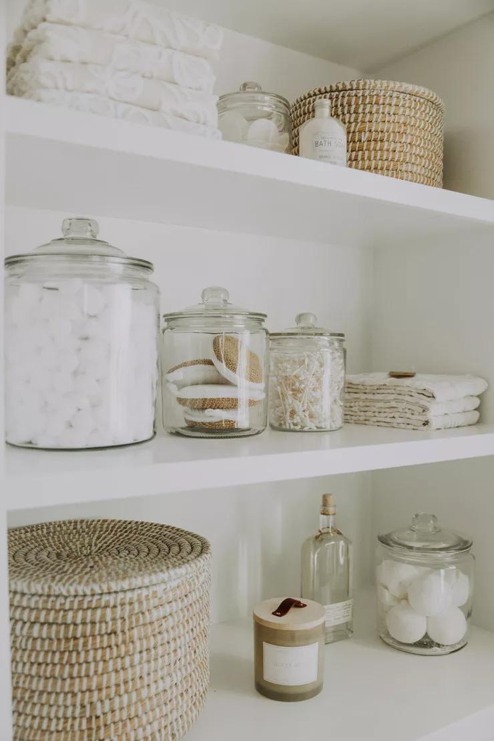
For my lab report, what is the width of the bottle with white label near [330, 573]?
~0.08 m.
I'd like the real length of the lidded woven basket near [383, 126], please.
~0.22 m.
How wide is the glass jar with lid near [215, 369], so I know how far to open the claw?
~0.14 m.
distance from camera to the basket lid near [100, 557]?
~1.24 m.
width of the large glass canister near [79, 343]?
~0.18 m.
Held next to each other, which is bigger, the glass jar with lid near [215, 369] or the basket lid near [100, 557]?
The basket lid.
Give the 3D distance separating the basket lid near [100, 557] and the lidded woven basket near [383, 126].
~0.72 m.
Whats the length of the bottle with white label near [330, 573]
~0.23 m.
